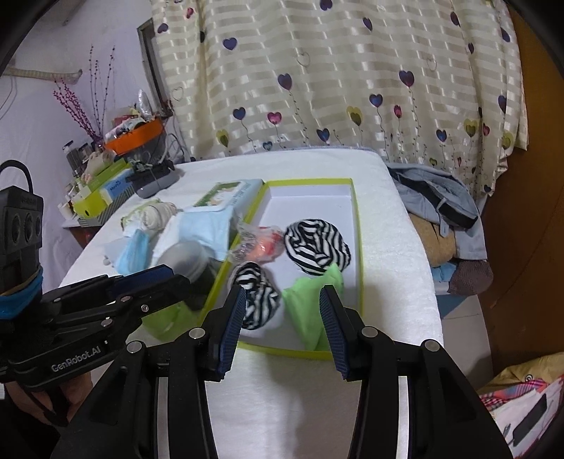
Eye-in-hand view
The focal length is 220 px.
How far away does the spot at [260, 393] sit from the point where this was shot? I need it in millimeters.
161
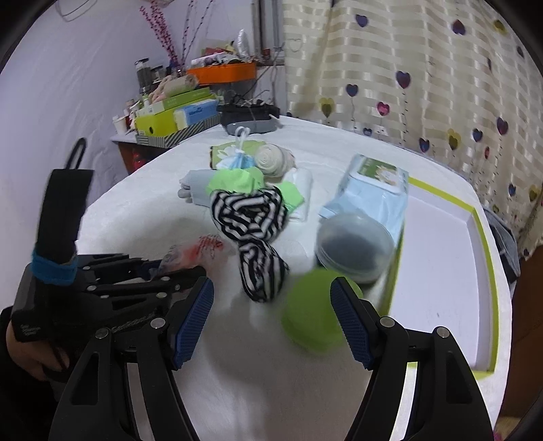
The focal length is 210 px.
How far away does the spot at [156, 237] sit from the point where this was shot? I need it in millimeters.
252
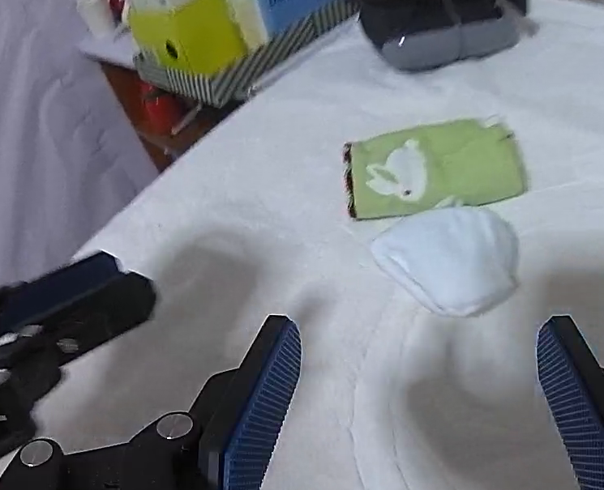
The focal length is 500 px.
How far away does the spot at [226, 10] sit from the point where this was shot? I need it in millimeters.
532
